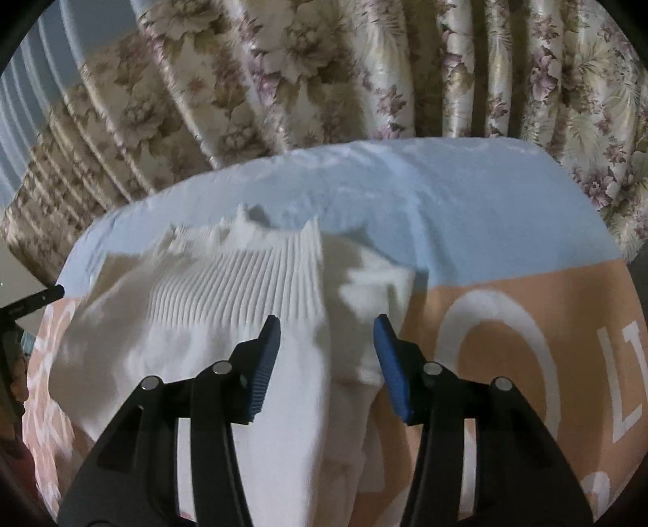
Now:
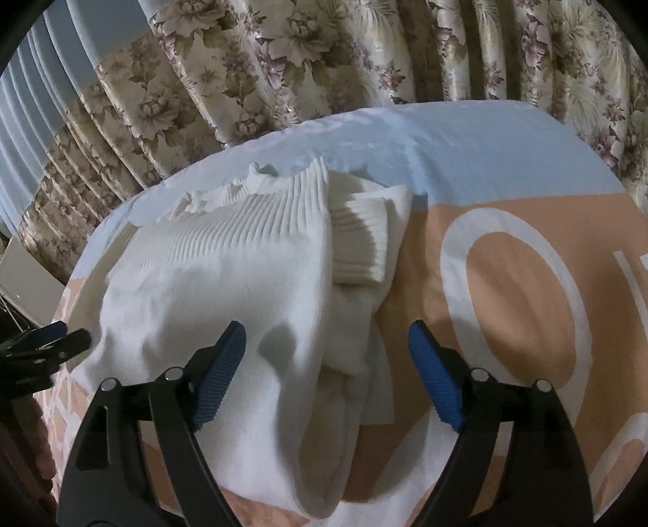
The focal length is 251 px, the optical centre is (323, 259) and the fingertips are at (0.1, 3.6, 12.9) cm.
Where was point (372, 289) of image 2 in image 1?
[371, 387]
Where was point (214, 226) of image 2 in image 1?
[204, 286]
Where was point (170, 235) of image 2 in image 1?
[155, 287]
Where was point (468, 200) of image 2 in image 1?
[468, 278]
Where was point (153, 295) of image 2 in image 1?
[145, 359]
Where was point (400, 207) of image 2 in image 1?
[401, 294]
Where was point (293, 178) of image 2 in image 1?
[287, 241]
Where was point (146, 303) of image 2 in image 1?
[139, 366]
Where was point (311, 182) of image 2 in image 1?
[305, 257]
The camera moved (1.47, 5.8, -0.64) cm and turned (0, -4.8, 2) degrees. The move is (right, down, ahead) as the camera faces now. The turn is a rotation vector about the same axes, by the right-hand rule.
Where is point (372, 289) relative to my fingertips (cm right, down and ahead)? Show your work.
Match in image 1: (371, 387)
Lens distortion: too large to triangulate
Estimated depth ≈ 13.8 cm
Right of the camera = (x − centre x) × depth ÷ focal length = (372 − 323) × 13.8 ÷ 251 = 2.7 cm
Down from the camera = (y − centre y) × depth ÷ focal length = (289 − 259) × 13.8 ÷ 251 = 1.6 cm
From the fingertips = (right, down, depth) − fingertips = (2.7, 1.6, 13.8) − (0.1, 3.6, 12.9) = (2.6, -2.0, 0.9) cm
Between the fingers? maybe
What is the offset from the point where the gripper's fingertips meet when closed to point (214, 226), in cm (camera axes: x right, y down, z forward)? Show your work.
Match in image 1: (204, 286)
Lens distortion: too large to triangulate
Estimated depth ≈ 20.7 cm
Right of the camera ≈ -9.7 cm
Down from the camera ≈ -3.0 cm
From the fingertips = (right, down, depth) − fingertips = (-9.7, -3.0, 20.7) − (0.1, 3.6, 12.9) = (-9.8, -6.6, 7.8) cm
Between the fingers? no
